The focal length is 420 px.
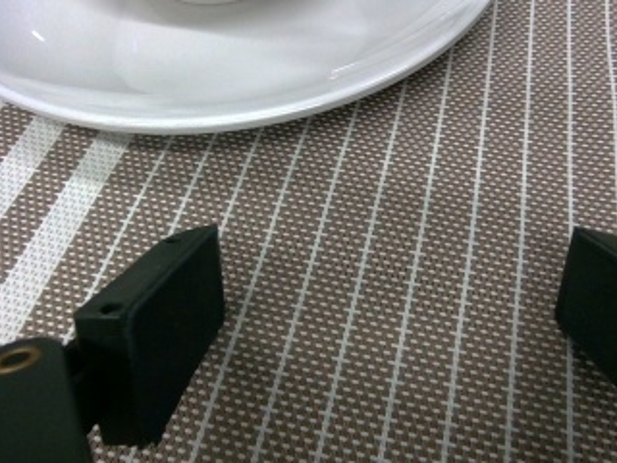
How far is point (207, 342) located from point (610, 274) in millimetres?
79

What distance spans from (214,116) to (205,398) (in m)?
0.07

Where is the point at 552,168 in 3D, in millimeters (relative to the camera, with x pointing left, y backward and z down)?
(-69, -113, -18)

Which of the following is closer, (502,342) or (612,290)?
(612,290)

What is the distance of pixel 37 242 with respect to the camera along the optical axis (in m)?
0.12

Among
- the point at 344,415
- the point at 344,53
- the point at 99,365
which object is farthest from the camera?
the point at 344,53

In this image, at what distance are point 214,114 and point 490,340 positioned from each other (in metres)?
0.09

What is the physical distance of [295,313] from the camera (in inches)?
4.02

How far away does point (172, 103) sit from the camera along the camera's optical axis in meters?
0.12

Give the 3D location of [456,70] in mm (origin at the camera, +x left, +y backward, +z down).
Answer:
(-48, -132, -52)

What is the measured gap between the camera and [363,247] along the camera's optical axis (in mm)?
108

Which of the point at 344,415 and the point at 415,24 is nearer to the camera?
the point at 344,415

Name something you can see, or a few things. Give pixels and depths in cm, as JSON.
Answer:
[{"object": "white plate", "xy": [230, 103], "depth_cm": 11.8}]

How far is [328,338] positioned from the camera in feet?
0.32

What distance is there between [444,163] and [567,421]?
0.232ft

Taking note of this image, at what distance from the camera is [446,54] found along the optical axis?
5.34 inches

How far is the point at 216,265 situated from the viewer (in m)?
0.09

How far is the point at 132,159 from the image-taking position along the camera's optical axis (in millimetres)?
128
